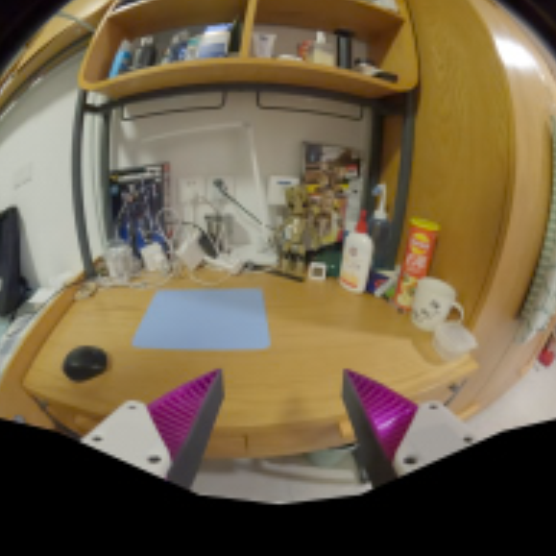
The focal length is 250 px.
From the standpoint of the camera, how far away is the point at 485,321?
1.297 feet

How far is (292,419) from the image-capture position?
1.005 feet

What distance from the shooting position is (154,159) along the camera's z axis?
2.204 ft

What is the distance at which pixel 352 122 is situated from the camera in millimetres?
696

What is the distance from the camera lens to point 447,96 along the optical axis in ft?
1.15

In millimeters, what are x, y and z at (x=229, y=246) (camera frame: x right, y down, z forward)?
(-150, -97, 758)

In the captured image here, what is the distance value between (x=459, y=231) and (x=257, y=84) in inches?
23.75

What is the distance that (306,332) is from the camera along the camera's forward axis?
477 mm

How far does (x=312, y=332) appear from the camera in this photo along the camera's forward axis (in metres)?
0.48

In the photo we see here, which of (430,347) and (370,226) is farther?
(370,226)

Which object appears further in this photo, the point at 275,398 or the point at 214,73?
the point at 214,73

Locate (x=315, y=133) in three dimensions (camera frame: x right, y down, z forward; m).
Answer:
(0.119, -0.460, 0.706)

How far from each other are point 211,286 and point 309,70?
1.870 feet

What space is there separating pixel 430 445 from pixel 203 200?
0.81m

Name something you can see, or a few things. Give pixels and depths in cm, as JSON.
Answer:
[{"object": "blue mat", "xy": [205, 318], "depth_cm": 50.1}, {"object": "white mug", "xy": [436, 303], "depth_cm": 44.1}, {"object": "black mouse", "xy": [84, 364], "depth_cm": 30.8}, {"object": "wooden bench", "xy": [275, 344], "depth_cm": 44.5}]

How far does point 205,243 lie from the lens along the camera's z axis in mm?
661

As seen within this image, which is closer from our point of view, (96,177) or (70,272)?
(96,177)

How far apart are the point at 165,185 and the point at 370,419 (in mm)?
766
